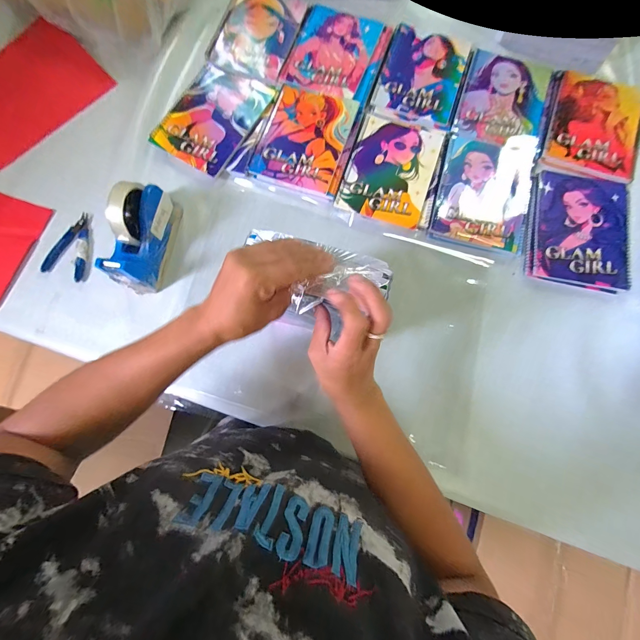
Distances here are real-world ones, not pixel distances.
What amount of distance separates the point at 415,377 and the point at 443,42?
64.9 cm

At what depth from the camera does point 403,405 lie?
0.473m

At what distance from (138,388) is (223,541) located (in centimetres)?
15.9

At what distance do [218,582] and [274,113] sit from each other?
0.662 m

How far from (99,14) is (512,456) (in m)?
1.014

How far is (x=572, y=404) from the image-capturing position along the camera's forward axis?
0.459 metres

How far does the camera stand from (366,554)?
0.707 feet

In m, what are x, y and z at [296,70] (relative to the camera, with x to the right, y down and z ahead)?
(-0.046, -0.475, 0.576)

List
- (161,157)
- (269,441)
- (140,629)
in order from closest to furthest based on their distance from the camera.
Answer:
(140,629), (269,441), (161,157)

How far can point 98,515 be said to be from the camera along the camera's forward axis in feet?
0.700

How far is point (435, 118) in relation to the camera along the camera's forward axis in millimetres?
559

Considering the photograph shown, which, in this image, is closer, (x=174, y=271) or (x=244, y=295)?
(x=244, y=295)

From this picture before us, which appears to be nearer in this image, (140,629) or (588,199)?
(140,629)

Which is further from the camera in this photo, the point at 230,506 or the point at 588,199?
the point at 588,199

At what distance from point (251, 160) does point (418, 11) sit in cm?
45.8

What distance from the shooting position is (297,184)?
1.748 feet

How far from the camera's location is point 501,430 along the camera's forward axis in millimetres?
454

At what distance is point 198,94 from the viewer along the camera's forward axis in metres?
0.576

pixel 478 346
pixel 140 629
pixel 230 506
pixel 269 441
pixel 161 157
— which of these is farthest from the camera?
pixel 161 157

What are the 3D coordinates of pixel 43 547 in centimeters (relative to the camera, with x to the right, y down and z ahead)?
(-16.0, 13.2, 17.5)

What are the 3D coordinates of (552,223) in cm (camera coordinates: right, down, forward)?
(39.4, -16.4, 51.3)

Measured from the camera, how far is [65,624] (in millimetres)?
139

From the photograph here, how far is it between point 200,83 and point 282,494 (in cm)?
71.0
